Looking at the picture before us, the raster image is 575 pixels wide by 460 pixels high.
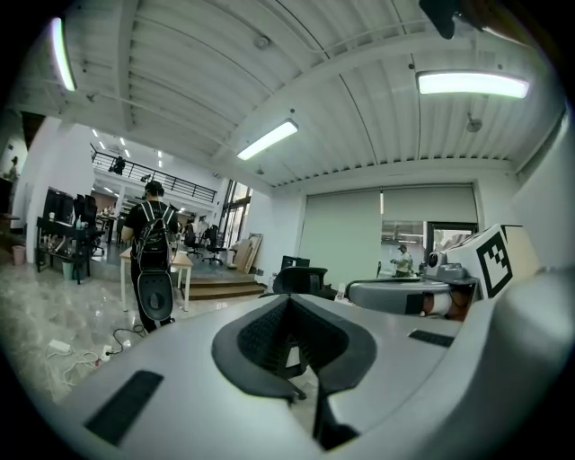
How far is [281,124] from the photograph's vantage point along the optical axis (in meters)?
1.320

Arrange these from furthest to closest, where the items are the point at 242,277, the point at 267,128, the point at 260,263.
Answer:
the point at 260,263, the point at 242,277, the point at 267,128

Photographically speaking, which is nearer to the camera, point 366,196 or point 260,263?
point 366,196

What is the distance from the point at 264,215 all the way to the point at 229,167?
1.741m

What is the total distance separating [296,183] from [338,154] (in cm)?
142.6

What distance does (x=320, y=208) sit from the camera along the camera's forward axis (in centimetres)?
317.1

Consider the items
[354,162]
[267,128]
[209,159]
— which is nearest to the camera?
[267,128]

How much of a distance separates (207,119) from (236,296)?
130.12 inches

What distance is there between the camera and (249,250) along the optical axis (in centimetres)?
408.3

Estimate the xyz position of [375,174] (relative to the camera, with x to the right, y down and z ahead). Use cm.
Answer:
(162.6, -100.3, 214.2)

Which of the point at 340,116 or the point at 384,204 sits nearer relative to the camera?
the point at 340,116

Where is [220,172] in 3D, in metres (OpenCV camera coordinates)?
(-1.548, -1.334, 2.843)

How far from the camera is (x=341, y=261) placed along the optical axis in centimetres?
262.3

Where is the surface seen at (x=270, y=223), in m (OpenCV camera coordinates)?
(-0.476, -0.177, 3.922)

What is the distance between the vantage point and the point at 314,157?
2362 mm

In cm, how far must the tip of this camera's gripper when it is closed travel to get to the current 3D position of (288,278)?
62.3

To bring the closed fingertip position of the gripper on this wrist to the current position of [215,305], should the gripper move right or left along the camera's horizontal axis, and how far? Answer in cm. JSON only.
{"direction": "left", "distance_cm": 129.1}

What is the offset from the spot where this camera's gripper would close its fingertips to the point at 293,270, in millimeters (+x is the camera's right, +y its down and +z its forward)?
(24, 165, 585)

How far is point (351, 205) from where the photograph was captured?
2705 millimetres

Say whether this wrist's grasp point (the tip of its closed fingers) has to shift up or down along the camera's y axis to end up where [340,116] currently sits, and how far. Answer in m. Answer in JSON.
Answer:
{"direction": "up", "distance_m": 1.491}

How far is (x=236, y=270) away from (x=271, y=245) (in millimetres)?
1322

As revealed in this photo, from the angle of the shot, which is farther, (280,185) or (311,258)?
(280,185)

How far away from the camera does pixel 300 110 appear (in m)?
1.379

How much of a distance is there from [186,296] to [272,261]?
2.254 m

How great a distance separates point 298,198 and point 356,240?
67.98 inches

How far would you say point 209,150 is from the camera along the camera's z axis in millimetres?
2405

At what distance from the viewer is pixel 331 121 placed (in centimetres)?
148.6
